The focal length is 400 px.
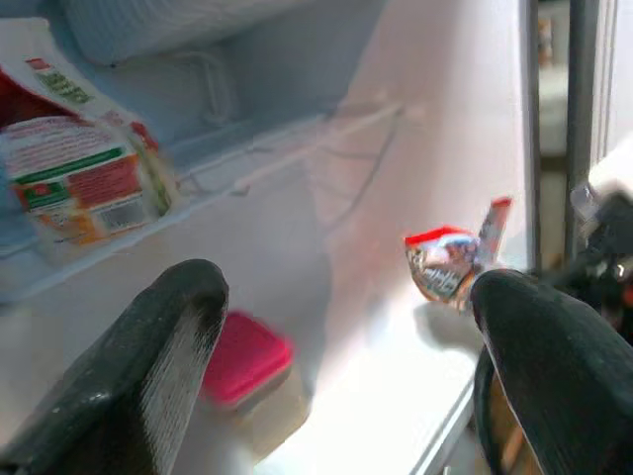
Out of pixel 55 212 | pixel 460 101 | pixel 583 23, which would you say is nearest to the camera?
pixel 55 212

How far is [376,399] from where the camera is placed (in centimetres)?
30.3

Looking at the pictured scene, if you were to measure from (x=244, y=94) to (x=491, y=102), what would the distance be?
29.4 cm

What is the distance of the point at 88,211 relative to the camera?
0.203 meters

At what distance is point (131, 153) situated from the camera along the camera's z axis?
0.212 m

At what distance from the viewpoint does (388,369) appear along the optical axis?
1.064 feet

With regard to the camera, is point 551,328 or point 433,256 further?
point 433,256

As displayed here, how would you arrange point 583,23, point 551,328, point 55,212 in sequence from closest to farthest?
point 551,328 < point 55,212 < point 583,23

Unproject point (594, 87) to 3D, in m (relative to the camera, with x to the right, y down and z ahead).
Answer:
(0.182, -0.100, 0.264)

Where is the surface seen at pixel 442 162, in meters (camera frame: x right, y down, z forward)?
(0.110, -0.067, 0.357)

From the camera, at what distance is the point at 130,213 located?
213mm

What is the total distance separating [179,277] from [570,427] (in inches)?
3.00

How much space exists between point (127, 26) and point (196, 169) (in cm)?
11.3

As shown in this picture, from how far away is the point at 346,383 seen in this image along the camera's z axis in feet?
1.050

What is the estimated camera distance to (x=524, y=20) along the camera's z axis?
0.270 metres

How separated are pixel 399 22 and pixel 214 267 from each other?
0.306 metres

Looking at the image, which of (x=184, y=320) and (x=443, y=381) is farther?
(x=443, y=381)

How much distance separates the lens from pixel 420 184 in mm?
382

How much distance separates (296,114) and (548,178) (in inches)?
9.97

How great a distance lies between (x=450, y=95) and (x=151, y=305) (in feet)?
1.028

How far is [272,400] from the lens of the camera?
0.268m

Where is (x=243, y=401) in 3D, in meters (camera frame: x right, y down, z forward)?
(-0.048, 0.103, 0.256)

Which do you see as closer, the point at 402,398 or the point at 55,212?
the point at 55,212
